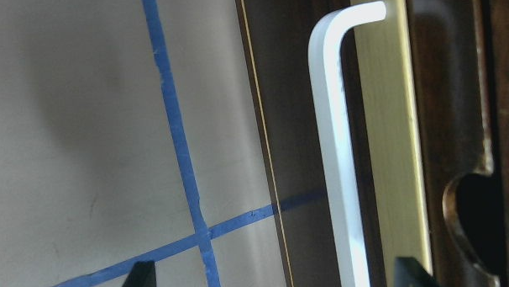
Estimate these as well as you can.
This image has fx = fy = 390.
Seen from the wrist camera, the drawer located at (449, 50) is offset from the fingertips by 60 millimeters right.
